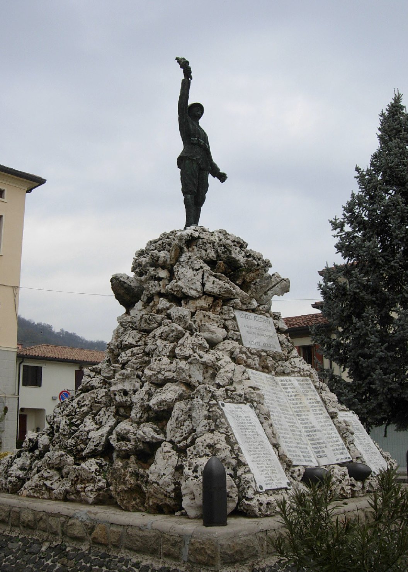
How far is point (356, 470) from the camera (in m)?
6.293
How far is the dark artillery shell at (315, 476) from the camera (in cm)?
549.6
